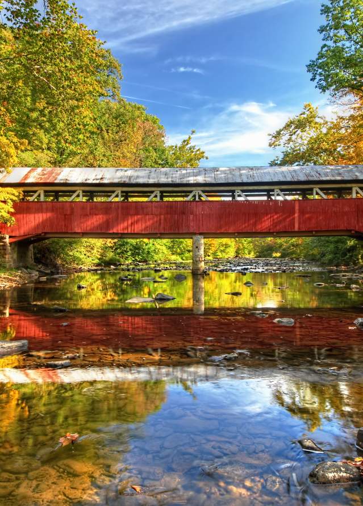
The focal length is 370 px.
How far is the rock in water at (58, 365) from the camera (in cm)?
562.1
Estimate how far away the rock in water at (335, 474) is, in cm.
280.7
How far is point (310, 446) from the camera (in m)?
3.23
